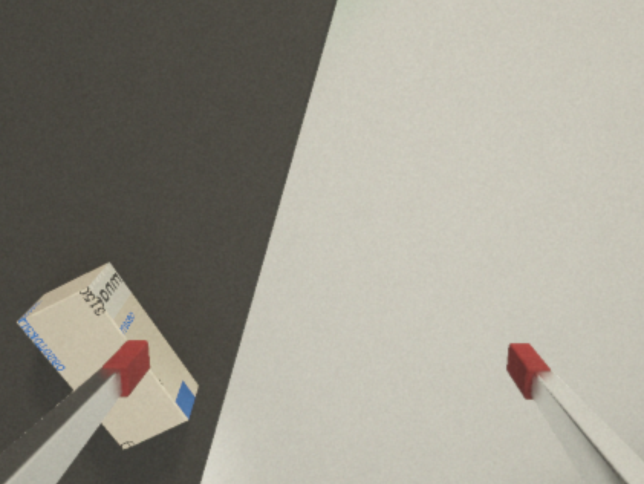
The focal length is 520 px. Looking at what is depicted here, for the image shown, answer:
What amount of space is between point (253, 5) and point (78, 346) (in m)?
0.172

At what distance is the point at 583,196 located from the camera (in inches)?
38.79

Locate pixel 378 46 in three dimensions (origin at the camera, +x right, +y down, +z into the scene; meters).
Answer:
(0.097, -0.333, 0.872)

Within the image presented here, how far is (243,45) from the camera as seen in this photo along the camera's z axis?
0.228 meters

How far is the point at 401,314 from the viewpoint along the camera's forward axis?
105.8 centimetres

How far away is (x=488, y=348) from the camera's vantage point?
1.098 metres

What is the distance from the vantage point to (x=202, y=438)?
30.1 centimetres

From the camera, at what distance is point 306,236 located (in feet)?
3.242

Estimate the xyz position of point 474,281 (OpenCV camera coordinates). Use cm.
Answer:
(31.4, 8.0, 103.9)

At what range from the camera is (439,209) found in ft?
3.217

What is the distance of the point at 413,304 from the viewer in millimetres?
1051
